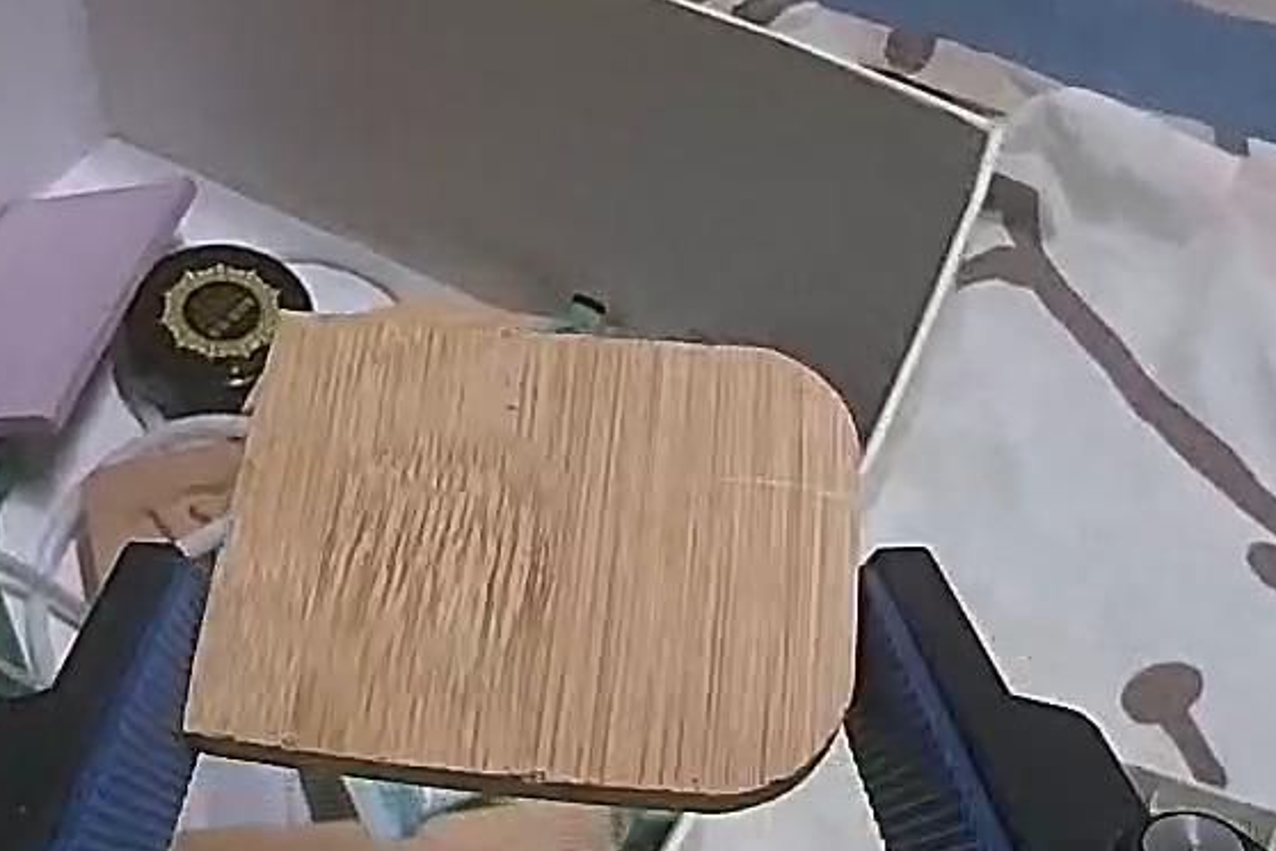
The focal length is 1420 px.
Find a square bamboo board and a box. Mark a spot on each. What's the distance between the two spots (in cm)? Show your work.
Square bamboo board: pixel (513, 559), depth ≈ 11.2 cm
Box: pixel (92, 1), depth ≈ 38.9 cm
Offset across the image ≈ 15.3 cm
Depth offset = 38.9 - 11.2 = 27.7 cm
Distance = √(offset across the image² + depth offset²) = √(15.3² + 27.7²) = 31.6 cm
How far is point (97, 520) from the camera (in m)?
0.303
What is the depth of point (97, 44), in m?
0.399
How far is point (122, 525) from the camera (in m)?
0.303
